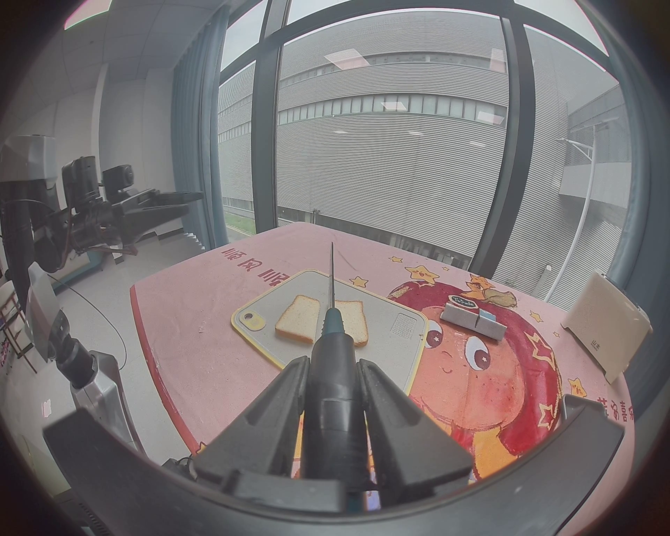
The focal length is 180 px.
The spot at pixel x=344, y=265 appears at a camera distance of 420 mm.
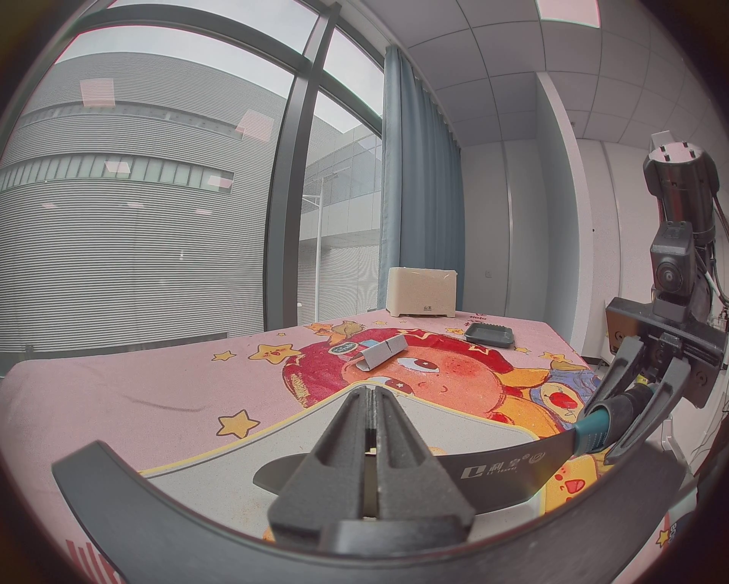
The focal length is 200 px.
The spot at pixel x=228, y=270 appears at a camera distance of 680 mm.
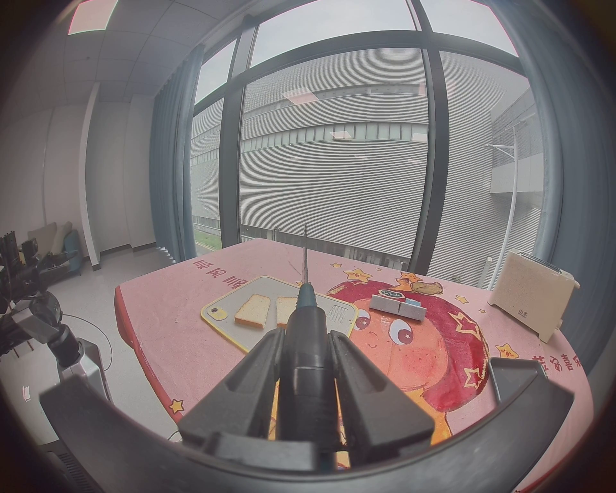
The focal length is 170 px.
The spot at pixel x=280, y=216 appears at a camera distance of 1242 mm.
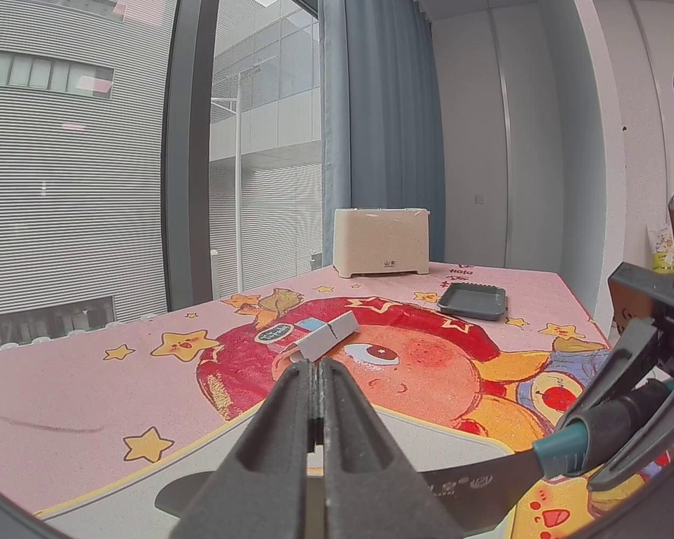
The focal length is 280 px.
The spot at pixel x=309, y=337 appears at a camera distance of 317 mm.
